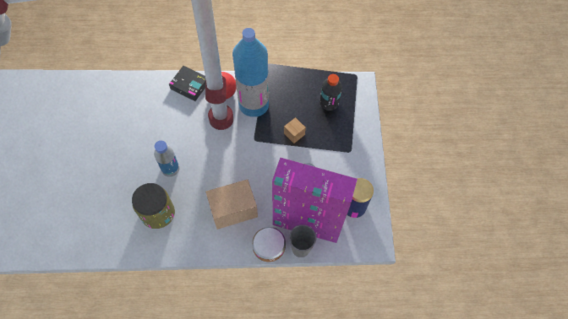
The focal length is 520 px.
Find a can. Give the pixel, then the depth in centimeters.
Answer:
(269,244), 130.1 centimeters

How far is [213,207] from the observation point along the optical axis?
1.295m

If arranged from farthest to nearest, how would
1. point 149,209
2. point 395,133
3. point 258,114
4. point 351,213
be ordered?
point 395,133 > point 258,114 > point 351,213 > point 149,209

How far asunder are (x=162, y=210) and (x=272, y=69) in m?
0.561

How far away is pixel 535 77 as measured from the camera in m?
2.636

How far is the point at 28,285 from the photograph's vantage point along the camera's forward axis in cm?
213.1

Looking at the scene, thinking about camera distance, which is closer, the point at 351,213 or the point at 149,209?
the point at 149,209

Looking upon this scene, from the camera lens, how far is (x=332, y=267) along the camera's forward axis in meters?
2.176

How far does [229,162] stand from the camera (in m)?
1.440

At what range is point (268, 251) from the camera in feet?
4.238

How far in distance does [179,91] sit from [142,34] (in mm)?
1328

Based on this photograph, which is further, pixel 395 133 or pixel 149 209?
pixel 395 133

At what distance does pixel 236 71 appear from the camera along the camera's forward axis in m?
1.341

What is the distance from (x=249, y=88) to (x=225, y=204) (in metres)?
0.314

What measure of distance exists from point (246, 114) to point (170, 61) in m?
1.273

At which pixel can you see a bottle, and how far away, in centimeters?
(166,159), 133.2 centimeters

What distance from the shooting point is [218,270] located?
2166 millimetres

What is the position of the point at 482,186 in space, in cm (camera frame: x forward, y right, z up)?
(235.3, 92.2, -12.7)

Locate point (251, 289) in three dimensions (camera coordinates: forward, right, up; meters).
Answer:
(2.130, -0.134, -0.540)

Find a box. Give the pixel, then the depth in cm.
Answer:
(232, 203), 129.9 cm
